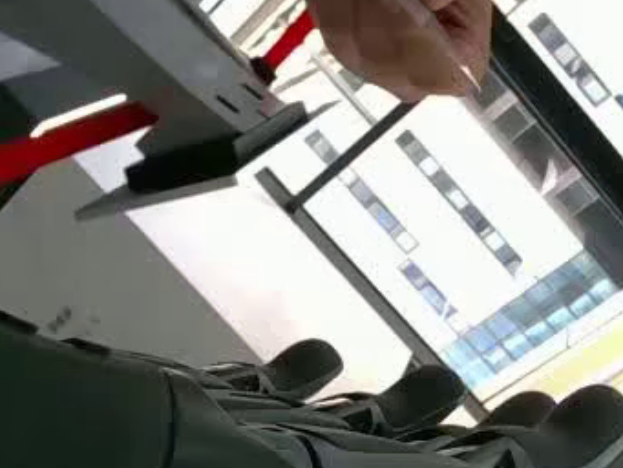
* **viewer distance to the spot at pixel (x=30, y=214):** 3717 mm
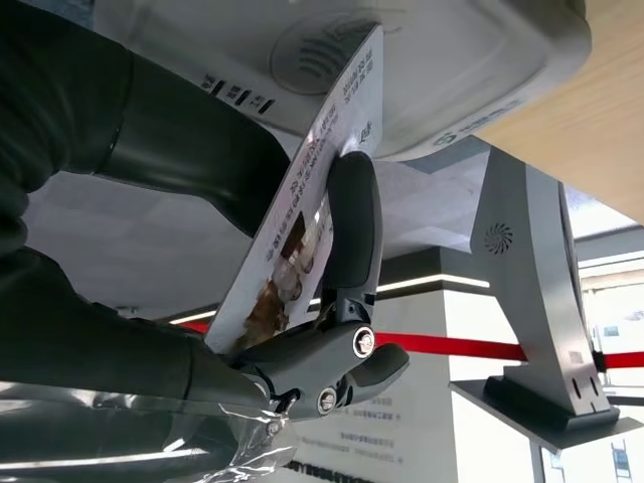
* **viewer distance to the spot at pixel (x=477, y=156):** 1934 mm
